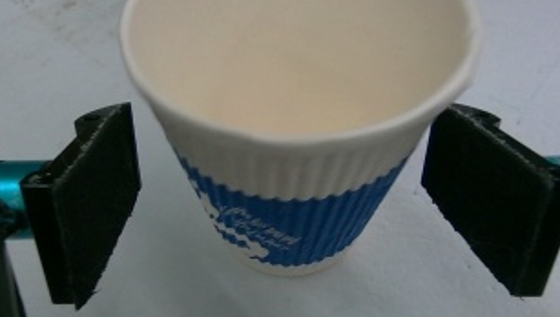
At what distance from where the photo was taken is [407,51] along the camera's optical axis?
3.77 inches

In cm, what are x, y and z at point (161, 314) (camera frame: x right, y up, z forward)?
(-4.1, -5.4, 13.5)

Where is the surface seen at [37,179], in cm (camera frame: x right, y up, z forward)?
(-4.4, -0.4, 6.9)

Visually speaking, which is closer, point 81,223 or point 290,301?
point 81,223

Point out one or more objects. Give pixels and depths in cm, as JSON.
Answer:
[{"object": "lone cup", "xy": [298, 102], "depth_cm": 11.7}]

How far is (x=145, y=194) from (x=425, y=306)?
114 mm

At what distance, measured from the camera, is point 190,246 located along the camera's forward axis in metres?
0.150

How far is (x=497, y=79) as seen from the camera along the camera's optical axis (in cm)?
20.2

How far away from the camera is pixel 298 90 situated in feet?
0.377

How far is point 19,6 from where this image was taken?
0.253m

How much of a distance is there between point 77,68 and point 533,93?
0.769ft

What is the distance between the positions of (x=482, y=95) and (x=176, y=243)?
0.156 m

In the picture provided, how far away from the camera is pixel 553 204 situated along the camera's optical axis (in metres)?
0.073

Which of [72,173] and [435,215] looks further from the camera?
[435,215]

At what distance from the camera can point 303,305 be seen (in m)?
0.138

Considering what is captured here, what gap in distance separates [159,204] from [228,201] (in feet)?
0.243

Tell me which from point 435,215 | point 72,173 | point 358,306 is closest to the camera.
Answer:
point 72,173

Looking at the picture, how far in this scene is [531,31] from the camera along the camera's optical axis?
8.79 inches
